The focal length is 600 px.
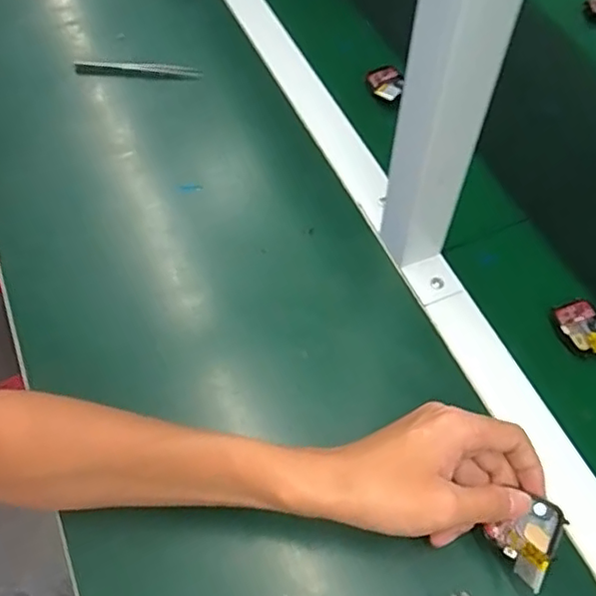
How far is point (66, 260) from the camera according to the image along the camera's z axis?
0.523 m

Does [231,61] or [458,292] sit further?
[231,61]

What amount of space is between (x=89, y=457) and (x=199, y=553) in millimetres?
92

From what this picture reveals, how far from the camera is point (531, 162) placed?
662 mm

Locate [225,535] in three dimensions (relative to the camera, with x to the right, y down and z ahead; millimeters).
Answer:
(-45, 150, 383)

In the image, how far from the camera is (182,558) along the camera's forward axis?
0.379 meters

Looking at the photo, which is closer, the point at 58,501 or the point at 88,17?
the point at 58,501

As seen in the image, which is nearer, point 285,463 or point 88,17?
point 285,463

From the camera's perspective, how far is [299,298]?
0.486m

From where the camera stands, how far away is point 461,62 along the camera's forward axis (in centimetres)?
33.7

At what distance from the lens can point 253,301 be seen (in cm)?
48.6

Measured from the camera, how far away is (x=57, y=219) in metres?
0.541

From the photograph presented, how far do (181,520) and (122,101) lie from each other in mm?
416

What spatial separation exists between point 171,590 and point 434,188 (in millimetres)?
316

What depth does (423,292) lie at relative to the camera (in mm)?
487

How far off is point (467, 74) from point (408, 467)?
22.9 centimetres

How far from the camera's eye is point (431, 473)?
33.3 cm

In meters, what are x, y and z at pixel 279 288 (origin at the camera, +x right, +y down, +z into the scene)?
(-0.015, -0.008, 0.492)

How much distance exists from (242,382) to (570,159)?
462mm

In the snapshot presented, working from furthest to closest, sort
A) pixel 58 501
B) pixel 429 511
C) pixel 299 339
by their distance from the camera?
1. pixel 299 339
2. pixel 58 501
3. pixel 429 511

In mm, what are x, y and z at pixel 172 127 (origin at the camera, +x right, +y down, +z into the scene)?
(-122, -167, 597)

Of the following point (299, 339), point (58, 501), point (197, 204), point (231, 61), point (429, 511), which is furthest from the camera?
point (231, 61)

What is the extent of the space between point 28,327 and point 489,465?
1.241ft
